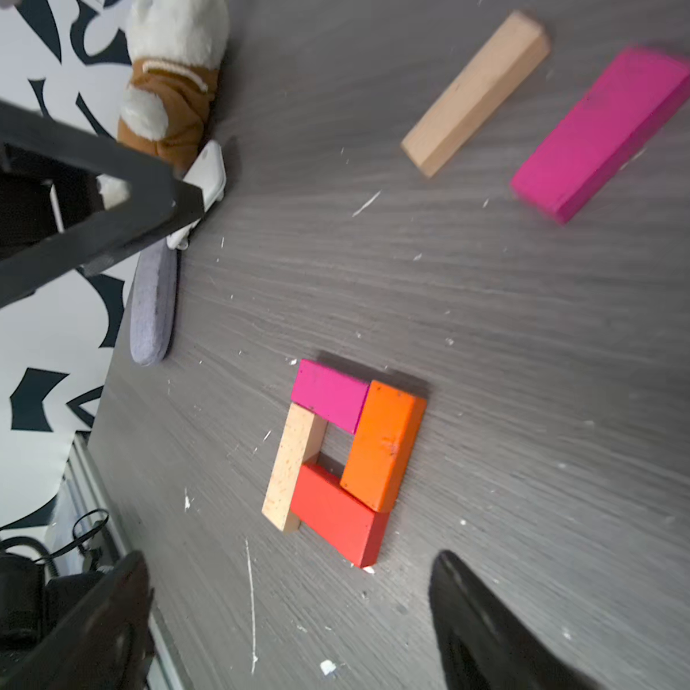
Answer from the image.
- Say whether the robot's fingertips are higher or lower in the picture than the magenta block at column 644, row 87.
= Lower
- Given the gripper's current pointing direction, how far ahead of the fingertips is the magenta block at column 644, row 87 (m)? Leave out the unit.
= 0.11
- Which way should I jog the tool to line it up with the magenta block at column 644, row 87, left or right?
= right
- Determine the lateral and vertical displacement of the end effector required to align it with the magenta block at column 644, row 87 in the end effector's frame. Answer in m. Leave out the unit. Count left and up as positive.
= [-0.13, 0.11]
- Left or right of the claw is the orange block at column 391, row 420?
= right
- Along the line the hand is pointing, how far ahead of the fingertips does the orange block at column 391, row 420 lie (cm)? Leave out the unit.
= 11
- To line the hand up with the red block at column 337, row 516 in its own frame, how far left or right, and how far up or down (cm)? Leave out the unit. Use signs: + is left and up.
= [-2, -9]
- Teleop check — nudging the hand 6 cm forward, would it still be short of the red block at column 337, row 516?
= Yes
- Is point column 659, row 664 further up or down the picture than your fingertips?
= Down
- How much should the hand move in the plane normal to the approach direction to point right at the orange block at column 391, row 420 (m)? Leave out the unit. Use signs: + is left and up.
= [-0.05, -0.04]
